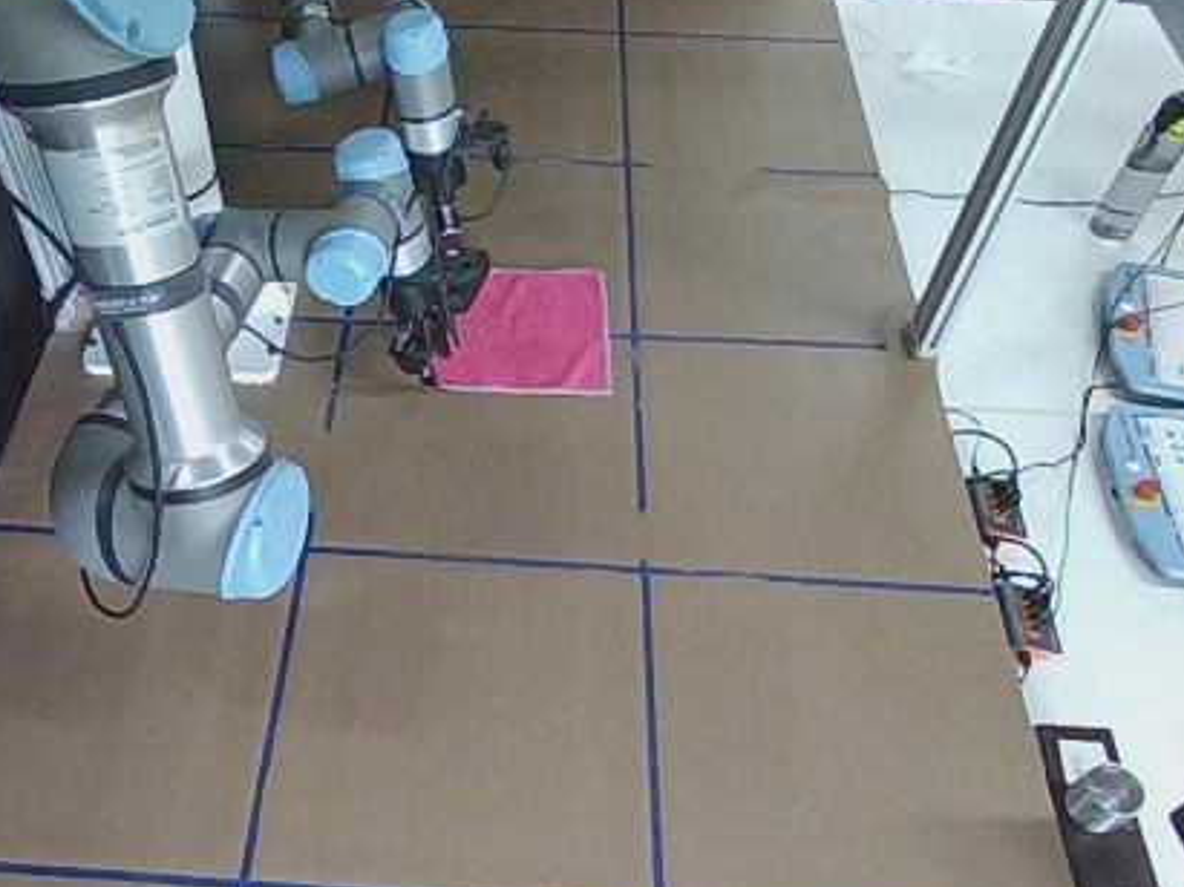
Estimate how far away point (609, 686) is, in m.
1.147
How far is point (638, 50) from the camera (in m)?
1.884
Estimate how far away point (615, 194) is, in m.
1.646
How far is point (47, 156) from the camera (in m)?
0.683
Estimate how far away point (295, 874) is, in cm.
103.0
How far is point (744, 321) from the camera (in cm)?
147.9
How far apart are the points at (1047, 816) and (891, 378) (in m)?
0.618
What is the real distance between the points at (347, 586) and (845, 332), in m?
0.792
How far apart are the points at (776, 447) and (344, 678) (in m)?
0.631
